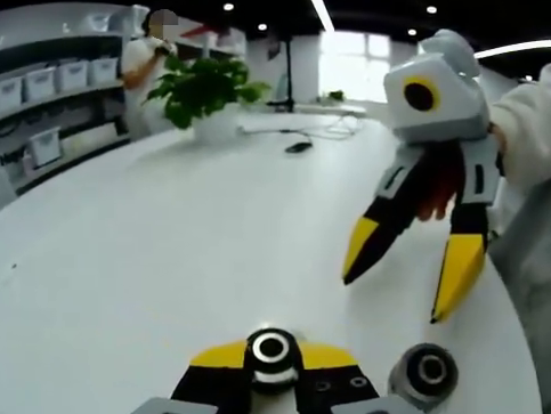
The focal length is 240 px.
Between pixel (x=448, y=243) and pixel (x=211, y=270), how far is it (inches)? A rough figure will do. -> 7 inches.
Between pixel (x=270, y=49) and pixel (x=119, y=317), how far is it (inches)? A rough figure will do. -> 96 inches.
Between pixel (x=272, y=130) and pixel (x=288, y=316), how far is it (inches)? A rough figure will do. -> 34 inches.
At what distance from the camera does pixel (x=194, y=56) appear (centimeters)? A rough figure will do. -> 300 centimeters.
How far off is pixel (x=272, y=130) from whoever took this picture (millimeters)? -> 923 millimeters.
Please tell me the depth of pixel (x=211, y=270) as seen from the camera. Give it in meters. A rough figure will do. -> 0.20 meters.
